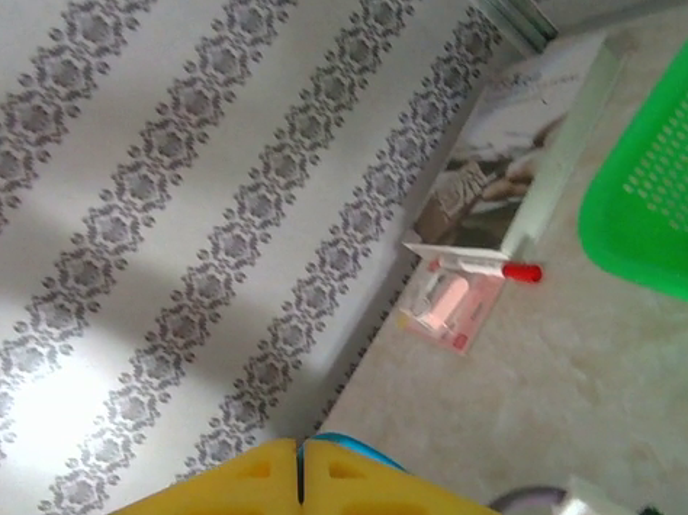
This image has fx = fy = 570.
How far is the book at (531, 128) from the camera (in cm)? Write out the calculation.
True size: about 28.4 cm
Edge pixels: (462, 257), (580, 37)
Apparent size = sqrt((580 - 462)^2 + (257 - 37)^2) = 250 px
Distance from the camera = focal length * true size / apparent size = 570 * 28.4 / 250 = 64.8 cm
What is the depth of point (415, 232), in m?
0.704
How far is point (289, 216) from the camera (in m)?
0.737
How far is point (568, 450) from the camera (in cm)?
43.3
